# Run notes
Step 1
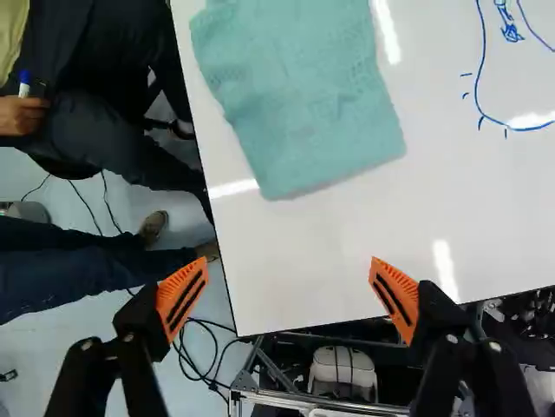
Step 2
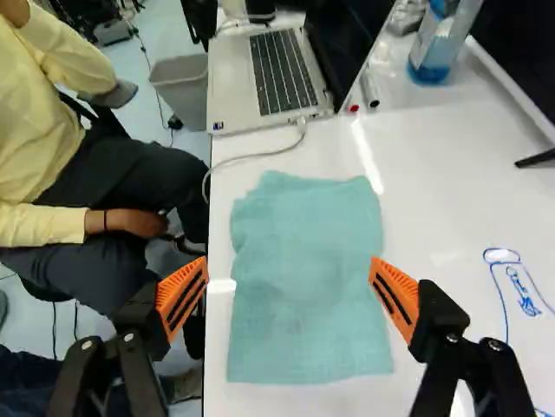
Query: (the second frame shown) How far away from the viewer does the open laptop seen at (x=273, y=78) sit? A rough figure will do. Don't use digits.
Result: Sixteen inches
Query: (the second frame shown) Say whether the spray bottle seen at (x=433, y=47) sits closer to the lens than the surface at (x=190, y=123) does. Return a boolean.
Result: True
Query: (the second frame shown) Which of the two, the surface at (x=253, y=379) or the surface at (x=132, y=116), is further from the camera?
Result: The surface at (x=132, y=116)
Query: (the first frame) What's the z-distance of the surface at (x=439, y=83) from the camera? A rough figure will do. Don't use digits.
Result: Eight inches
